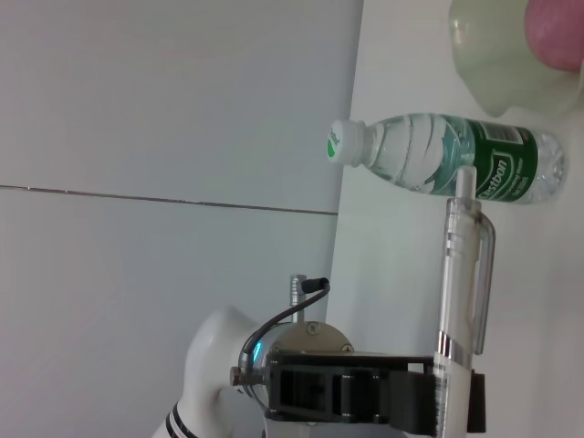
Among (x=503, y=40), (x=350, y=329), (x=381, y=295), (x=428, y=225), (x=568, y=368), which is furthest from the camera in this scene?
(x=350, y=329)

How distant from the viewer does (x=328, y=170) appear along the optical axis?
2.881ft

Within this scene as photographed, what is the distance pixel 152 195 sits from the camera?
806 mm

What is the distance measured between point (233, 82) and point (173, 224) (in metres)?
0.23

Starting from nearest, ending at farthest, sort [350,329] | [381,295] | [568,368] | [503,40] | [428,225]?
1. [568,368]
2. [503,40]
3. [428,225]
4. [381,295]
5. [350,329]

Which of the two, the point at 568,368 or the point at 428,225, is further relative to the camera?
the point at 428,225

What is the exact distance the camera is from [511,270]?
0.47 m

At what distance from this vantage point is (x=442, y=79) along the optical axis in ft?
1.97

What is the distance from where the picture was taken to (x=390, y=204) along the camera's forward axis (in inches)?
27.53

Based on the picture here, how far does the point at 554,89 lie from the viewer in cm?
38.9

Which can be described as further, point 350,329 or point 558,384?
point 350,329

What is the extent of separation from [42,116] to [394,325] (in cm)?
53.9

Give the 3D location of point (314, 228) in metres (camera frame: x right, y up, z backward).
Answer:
(0.025, -0.013, -0.881)

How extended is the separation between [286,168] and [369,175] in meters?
0.15

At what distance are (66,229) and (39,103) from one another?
6.83 inches

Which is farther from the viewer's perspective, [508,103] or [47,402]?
[47,402]

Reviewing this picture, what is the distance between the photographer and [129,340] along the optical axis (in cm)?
81.8

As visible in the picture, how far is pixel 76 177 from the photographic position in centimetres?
77.4

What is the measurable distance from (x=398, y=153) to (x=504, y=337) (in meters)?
0.19

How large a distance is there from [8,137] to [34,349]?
0.29m

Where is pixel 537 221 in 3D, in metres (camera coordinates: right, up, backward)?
(0.189, -0.001, -0.443)

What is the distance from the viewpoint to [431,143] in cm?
39.2

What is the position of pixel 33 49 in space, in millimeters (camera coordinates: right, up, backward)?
(-352, 227, -741)
